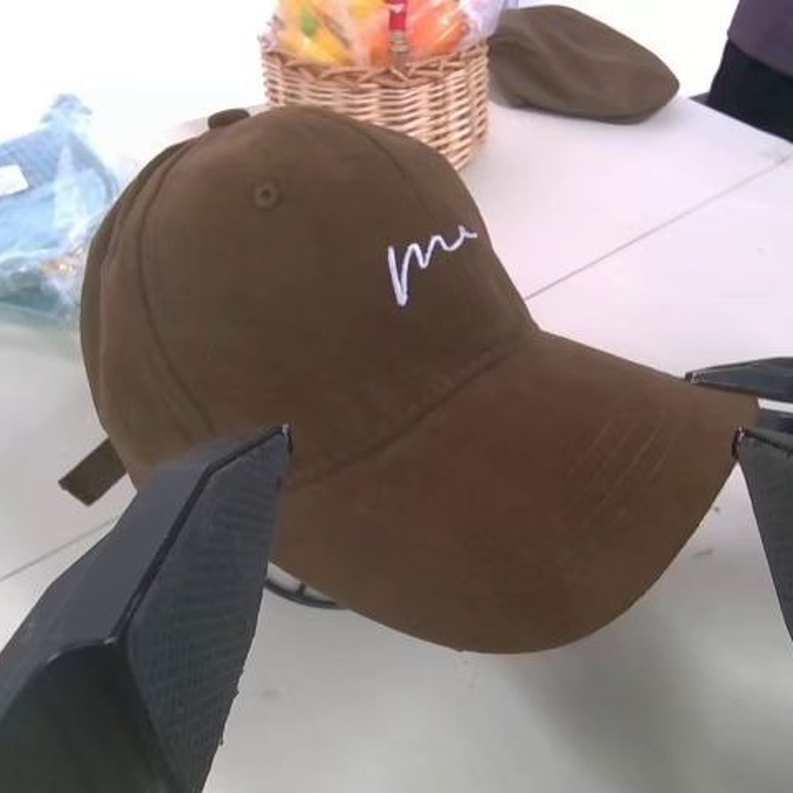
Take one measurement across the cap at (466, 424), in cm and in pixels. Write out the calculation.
Physical size ~ 20.7 cm
Edges: (109, 213), (678, 549)
Size in pixels = sqrt((678 - 109)**2 + (549 - 213)**2) = 661 px
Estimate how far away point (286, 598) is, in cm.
29.7
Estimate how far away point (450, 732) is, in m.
0.258
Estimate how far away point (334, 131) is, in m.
0.200
